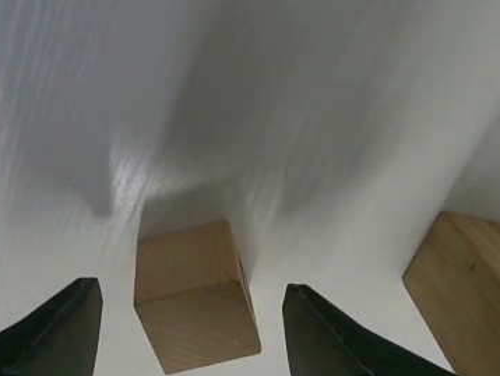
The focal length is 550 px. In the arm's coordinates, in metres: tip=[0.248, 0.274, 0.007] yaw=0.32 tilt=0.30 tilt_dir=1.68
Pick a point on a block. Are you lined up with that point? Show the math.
Block: pixel (192, 294)
Spot straight below the gripper: (186, 297)
Gap right in the picture ~ 0.001 m
Gap up in the picture ~ 0.003 m
Picture right, in the arm's axes = (cos(yaw), sin(yaw)) = (cos(0.32), sin(0.32)) = (0.949, 0.315)
Picture up, in the arm's axes = (-sin(yaw), cos(yaw)) = (-0.315, 0.949)
Move = gap right * picture right + gap up * picture up = 0.001 * (0.949, 0.315) + 0.003 * (-0.315, 0.949) = (0.000, 0.003) m
Target = tip + move = (0.248, 0.274) + (0.000, 0.003) = (0.248, 0.277) m
Distance to move = sqrt(0.000**2 + 0.003**2) = 0.003 m
Lined up (within 0.02 m)? 0.003 < 0.02, so yes
